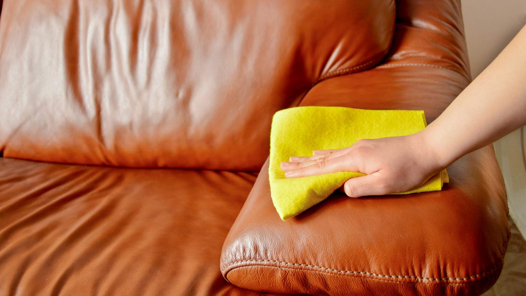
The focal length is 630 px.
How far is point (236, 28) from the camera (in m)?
0.800
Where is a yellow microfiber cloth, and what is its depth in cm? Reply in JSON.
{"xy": [330, 136], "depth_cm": 65.4}
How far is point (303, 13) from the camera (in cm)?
78.0
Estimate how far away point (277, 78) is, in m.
0.788
